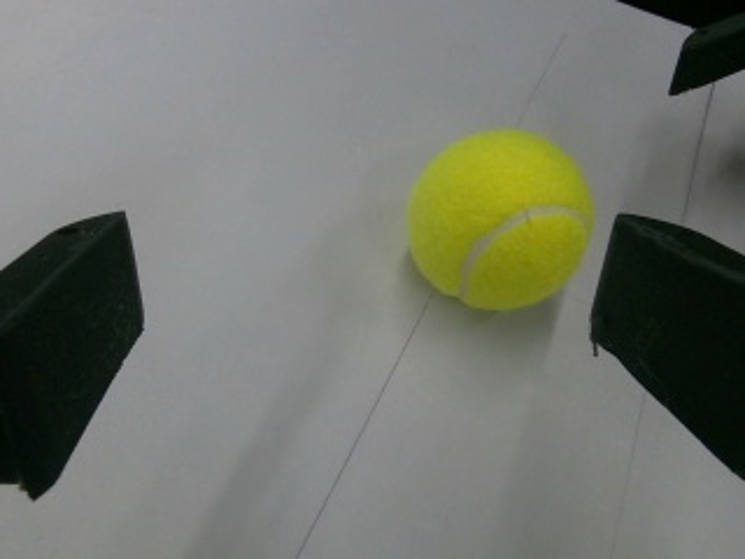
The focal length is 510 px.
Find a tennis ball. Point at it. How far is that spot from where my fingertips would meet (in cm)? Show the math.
Where the fingertips would meet: at (357, 257), depth ≈ 10.8 cm
Tennis ball: at (501, 199), depth ≈ 16.1 cm
Forward = object depth - fingertip depth = 16.1 - 10.8 = 5.3 cm
Right of the fingertips ≈ 4.8 cm
Down from the fingertips ≈ -2.1 cm
Distance = √(forward² + right² + down²) = √(5.3² + 4.8² + (-2.1)²) = 7.5 cm
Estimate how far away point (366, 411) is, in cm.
18.2
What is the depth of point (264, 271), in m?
0.207
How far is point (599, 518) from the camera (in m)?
0.172
